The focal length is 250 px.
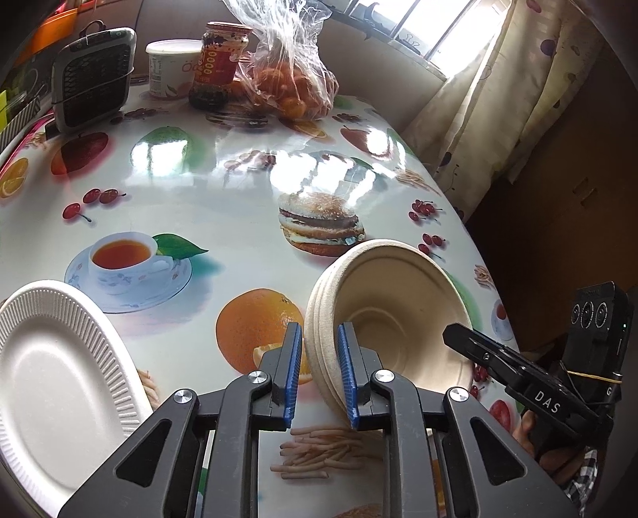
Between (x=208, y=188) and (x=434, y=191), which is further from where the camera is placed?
(x=434, y=191)

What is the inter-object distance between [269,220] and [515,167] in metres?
1.021

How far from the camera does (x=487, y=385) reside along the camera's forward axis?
0.219 m

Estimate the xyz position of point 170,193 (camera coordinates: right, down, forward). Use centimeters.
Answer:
(-13.2, -6.6, 18.4)

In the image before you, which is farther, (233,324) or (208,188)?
(208,188)

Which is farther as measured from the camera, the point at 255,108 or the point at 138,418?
the point at 255,108

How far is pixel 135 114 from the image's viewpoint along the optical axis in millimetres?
215

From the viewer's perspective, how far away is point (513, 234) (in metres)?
0.731

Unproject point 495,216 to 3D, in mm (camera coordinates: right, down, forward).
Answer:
(720, -205, 791)

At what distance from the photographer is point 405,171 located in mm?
381

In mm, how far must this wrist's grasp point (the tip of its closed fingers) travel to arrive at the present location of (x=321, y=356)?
26

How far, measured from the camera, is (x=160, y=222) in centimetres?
16.8

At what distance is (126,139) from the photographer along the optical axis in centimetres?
19.0

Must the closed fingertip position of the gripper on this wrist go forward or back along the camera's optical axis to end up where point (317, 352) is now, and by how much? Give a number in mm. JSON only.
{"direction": "back", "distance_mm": 23}

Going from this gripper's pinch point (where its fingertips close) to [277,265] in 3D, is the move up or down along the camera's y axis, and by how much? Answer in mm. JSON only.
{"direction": "up", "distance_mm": 37}

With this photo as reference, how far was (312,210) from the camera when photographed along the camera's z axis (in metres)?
0.242

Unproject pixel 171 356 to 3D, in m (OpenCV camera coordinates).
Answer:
(-0.092, 0.056, 0.127)

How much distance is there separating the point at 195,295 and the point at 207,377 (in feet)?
0.186

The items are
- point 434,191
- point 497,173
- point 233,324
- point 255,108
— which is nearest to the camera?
point 233,324

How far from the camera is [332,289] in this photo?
125 mm

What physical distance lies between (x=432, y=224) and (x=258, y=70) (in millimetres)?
359

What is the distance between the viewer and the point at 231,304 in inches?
6.37

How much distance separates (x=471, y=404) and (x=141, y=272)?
198 mm

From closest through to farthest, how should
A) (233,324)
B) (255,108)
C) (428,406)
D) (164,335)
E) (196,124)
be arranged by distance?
1. (428,406)
2. (164,335)
3. (233,324)
4. (196,124)
5. (255,108)

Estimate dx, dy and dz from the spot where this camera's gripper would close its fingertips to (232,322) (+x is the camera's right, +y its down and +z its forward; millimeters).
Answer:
(-57, 2, 25)

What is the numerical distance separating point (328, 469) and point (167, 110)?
17.11 inches

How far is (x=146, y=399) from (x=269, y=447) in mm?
82
